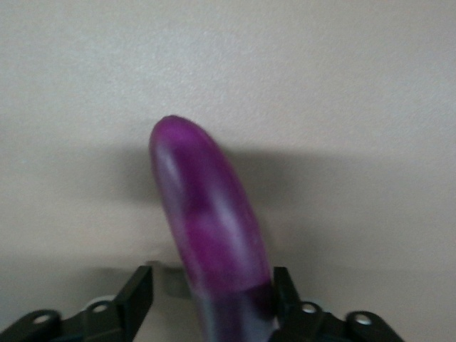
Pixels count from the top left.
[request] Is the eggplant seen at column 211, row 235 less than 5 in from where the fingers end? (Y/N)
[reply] Y
